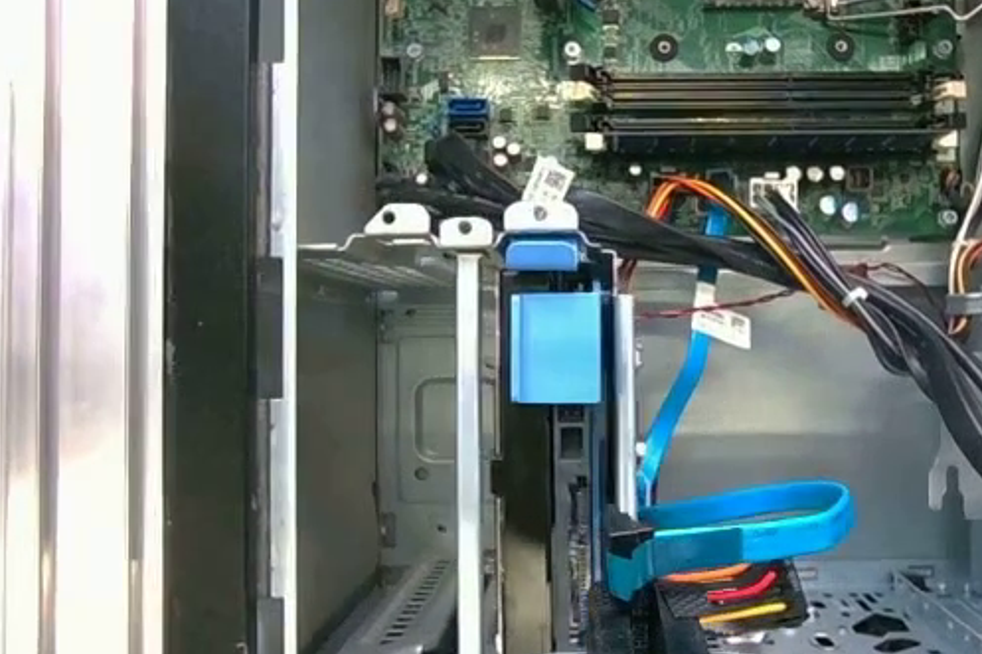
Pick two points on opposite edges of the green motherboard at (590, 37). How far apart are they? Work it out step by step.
Actual size ≈ 24.3 cm
Opposite edges: (382, 37), (955, 37)
Size in pixels = 955 - 382 = 573 px
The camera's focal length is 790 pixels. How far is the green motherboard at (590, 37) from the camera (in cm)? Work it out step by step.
Distance from the camera = focal length * actual size / size in pixels = 790 * 24.3 / 573 = 33.5 cm
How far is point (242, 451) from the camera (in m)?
0.169
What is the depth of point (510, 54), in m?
0.330
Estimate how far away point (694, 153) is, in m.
0.319
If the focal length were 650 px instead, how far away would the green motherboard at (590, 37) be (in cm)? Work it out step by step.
Distance from the camera = focal length * actual size / size in pixels = 650 * 24.3 / 573 = 27.6 cm
